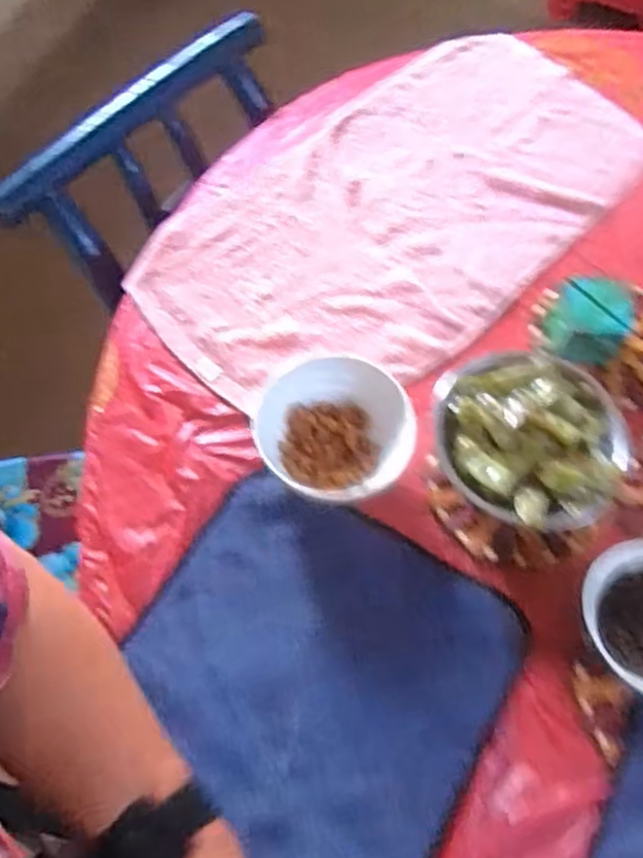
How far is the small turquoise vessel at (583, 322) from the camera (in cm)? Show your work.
Endpoints: (542, 322), (635, 322)
True span ≈ 9.2 cm
Span in the image = 635 - 542 = 93 px
Focal length ≈ 750 px
Depth = focal length · true span / span in the image = 750 · 9.2 / 93 = 74.2 cm
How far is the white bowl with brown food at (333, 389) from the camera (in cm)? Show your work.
Endpoints: (249, 427), (417, 428)
True span ≈ 15.4 cm
Span in the image = √((417 - 249)² + (428 - 427)²) = 168 px
Depth = focal length · true span / span in the image = 750 · 15.4 / 168 = 68.8 cm
